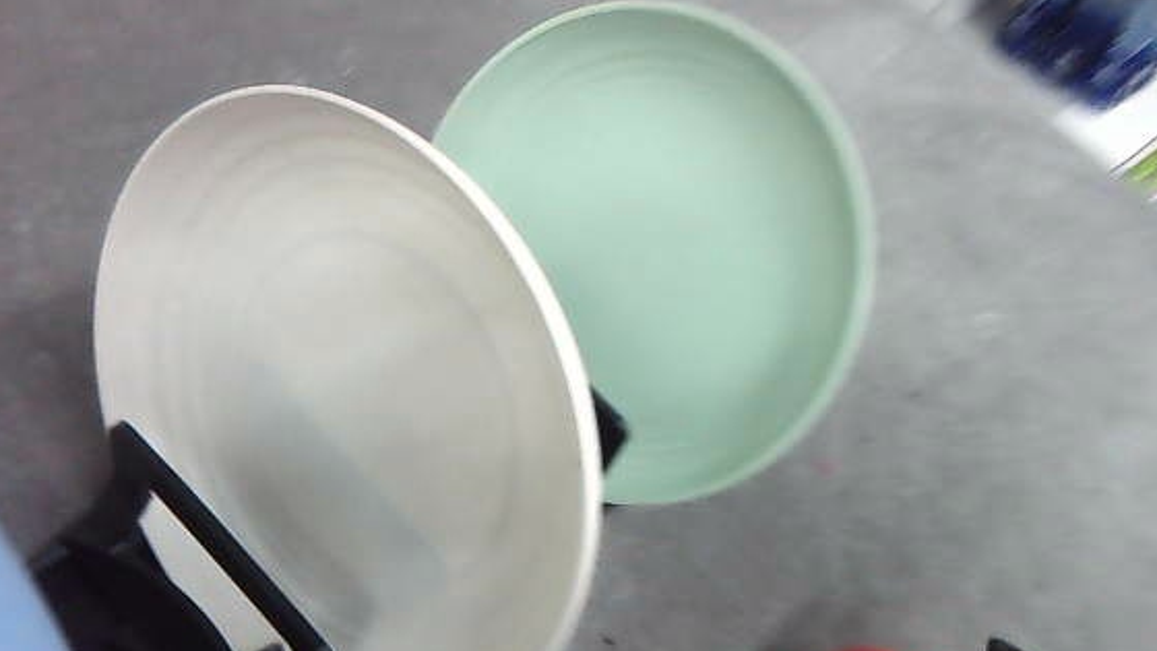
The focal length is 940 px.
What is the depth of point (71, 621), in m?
0.34
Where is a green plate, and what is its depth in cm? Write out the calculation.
Pixel: (678, 176)
Edges: (580, 10), (789, 444)
Size in pixels = sqrt((789 - 580)**2 + (444 - 10)**2) = 482 px
Actual size ~ 19.6 cm
Depth = focal length * actual size / size in pixels = 940 * 19.6 / 482 = 38.2 cm
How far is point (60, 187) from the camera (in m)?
0.44
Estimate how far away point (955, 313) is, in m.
0.60
